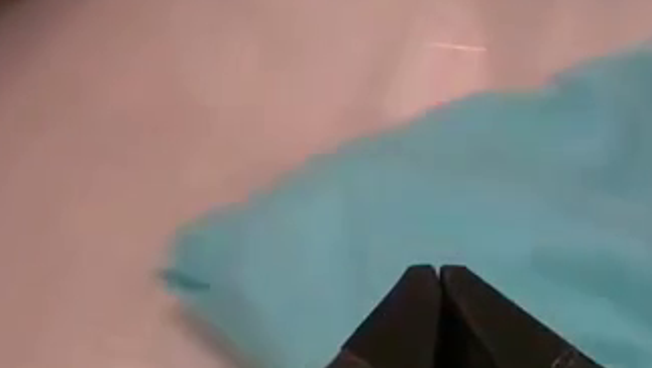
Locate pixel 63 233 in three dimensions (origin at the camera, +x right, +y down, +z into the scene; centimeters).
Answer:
(-12.6, 2.4, 32.4)

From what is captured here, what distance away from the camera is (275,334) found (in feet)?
0.82

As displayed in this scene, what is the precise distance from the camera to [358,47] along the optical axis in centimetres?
42.9

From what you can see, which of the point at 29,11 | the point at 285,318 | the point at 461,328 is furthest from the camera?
the point at 29,11

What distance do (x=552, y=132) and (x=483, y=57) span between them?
0.10 m

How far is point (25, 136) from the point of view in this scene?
0.38 metres

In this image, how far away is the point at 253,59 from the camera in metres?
0.43

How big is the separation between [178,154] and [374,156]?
0.368ft

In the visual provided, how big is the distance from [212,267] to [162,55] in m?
0.21

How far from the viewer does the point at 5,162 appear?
0.37m

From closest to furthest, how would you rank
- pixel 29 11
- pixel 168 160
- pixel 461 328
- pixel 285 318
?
pixel 461 328 < pixel 285 318 < pixel 168 160 < pixel 29 11

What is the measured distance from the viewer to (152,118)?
389 mm

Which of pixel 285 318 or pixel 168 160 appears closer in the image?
pixel 285 318

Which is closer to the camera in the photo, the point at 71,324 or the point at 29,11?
the point at 71,324

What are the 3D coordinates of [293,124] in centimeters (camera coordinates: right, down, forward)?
(-1.8, -3.4, 37.4)

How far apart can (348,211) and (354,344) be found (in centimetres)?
21.5

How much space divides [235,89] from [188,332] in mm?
174

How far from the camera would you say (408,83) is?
39.5cm

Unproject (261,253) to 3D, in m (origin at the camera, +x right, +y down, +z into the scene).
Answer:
(-0.026, 0.029, 0.277)

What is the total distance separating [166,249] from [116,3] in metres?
0.26

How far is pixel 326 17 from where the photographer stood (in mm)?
461

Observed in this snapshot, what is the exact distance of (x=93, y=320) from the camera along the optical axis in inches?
11.21

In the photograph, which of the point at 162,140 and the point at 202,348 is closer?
the point at 202,348
